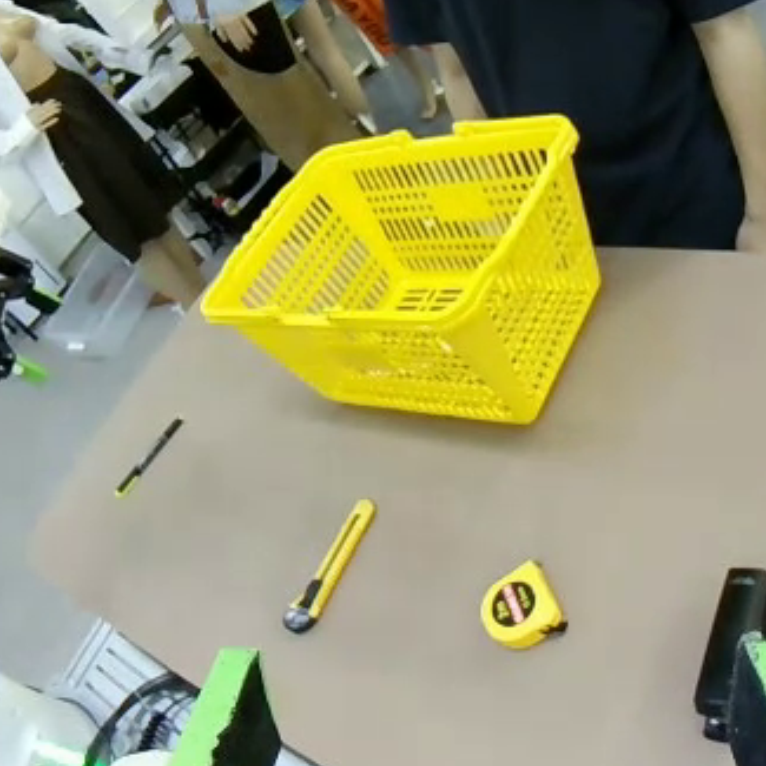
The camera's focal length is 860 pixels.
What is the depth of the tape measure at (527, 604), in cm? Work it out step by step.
True size ≈ 6.0 cm
Opposite edges: (484, 626), (552, 592)
Apparent size = sqrt((552 - 484)^2 + (626 - 592)^2) = 76 px
Depth = focal length * true size / apparent size = 860 * 6.0 / 76 = 67.9 cm
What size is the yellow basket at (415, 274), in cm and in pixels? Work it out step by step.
True size ≈ 38.1 cm
Opposite edges: (225, 271), (597, 271)
Apparent size = 597 - 225 = 372 px
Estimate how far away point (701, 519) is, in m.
0.656
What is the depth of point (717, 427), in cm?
70.1
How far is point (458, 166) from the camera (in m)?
0.856
